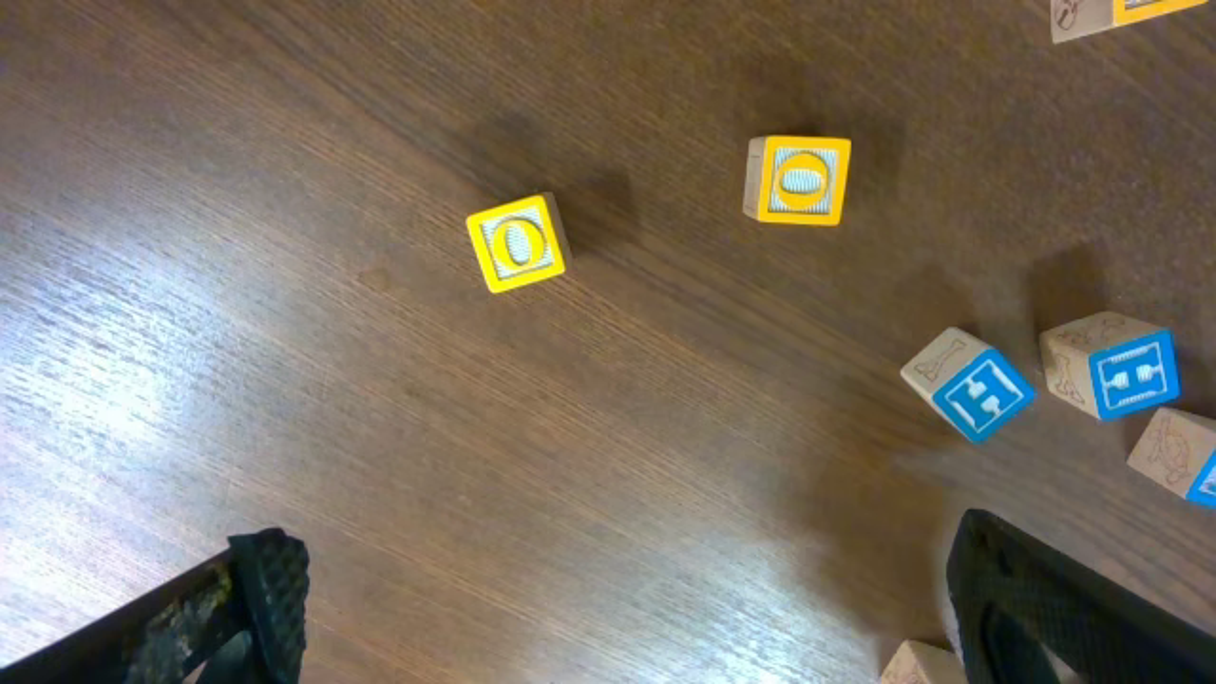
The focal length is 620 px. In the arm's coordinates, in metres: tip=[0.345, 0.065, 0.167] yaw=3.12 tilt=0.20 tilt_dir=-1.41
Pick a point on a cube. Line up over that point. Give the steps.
Cube: at (960, 373)
Going straight down, the gripper lands at: (621, 315)
Offset right in the image ≈ 0.132 m
Offset up in the image ≈ -0.014 m
Image right, in the arm's axes = (cos(yaw), sin(yaw)) = (cos(3.12), sin(3.12)) = (-1.000, 0.022)
Image up, in the arm's axes = (-sin(yaw), cos(yaw)) = (-0.022, -1.000)
Move = offset right × image right + offset up × image up = 0.132 × (-1.000, 0.022) + (-0.014) × (-0.022, -1.000) = (-0.132, 0.017) m
New position = tip + move = (0.345, 0.065) + (-0.132, 0.017) = (0.213, 0.082) m
Distance to move = √((-0.132)² + 0.017²) = 0.133 m
Lined up before moving (within 0.02 m)? 0.133 ≥ 0.02, so no
